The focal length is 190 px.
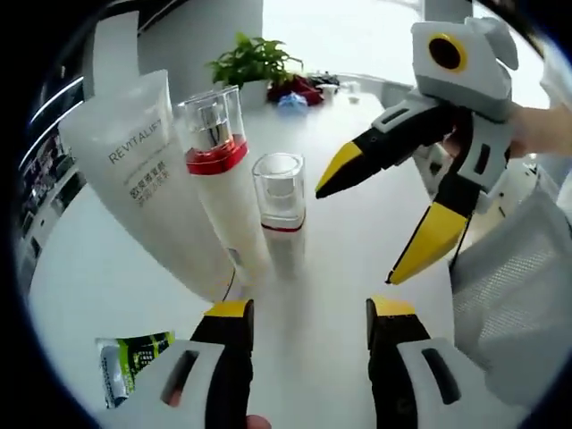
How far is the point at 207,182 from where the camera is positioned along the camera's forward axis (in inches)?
3.99

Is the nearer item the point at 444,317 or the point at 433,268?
the point at 444,317

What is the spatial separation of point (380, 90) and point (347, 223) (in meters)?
2.028

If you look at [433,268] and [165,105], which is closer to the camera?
[165,105]

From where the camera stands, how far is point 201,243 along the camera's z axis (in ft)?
0.325

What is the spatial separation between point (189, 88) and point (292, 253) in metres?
2.874

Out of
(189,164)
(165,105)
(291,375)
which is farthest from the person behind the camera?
(291,375)

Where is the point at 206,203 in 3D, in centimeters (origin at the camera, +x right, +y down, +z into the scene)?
(-6.2, -1.1, 10.9)

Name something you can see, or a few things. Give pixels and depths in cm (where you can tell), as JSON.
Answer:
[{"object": "red-collared pump bottle", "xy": [219, 179], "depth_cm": 10.2}, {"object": "white tube", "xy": [143, 171]}, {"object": "flat green sachet", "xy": [134, 362]}]

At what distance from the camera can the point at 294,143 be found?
0.405m

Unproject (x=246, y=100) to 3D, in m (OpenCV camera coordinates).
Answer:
(-0.248, -0.506, 0.656)

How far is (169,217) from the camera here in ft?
0.237

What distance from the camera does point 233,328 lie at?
0.256 ft

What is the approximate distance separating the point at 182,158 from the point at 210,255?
0.204 ft

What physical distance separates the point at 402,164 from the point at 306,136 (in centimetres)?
23.9

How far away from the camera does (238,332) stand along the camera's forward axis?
0.075 m

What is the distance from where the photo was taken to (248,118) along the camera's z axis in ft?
1.888

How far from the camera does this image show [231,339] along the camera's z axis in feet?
0.229
